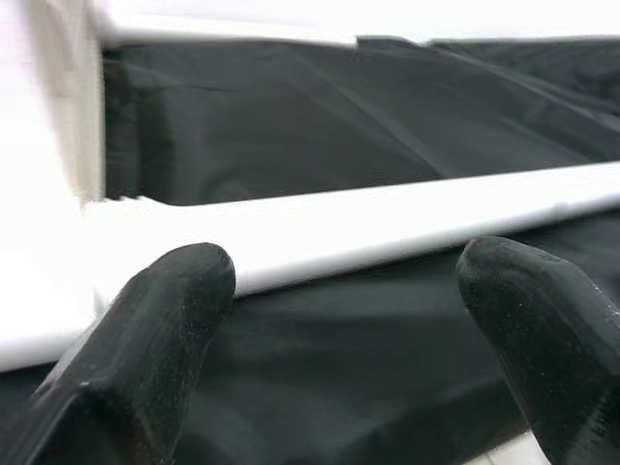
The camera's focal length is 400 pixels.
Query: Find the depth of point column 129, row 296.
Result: 6.8 cm.
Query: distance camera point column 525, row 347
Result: 7.4 cm.
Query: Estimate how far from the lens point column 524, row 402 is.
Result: 7.6 cm.
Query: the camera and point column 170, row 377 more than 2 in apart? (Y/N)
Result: Y.
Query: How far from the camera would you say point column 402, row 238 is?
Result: 16.8 cm.
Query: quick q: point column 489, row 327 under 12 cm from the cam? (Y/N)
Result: Y.
